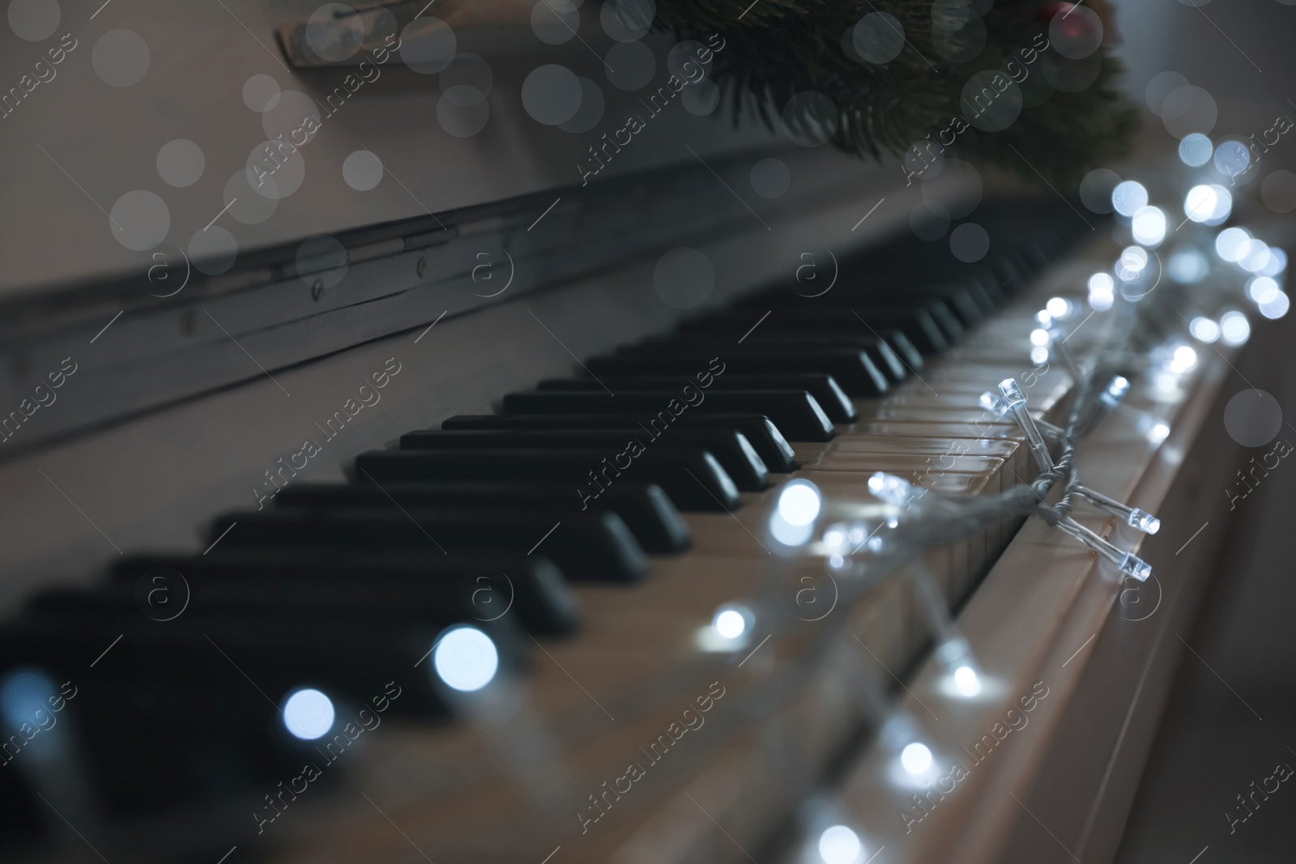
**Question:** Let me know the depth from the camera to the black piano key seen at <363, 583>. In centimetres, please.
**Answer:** 26.4

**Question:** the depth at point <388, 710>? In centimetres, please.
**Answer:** 23.4

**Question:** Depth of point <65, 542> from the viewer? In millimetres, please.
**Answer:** 277

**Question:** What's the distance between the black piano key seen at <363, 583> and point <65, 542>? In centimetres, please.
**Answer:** 5.9

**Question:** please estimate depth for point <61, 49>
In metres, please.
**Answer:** 0.271

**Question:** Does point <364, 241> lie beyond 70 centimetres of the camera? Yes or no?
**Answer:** No

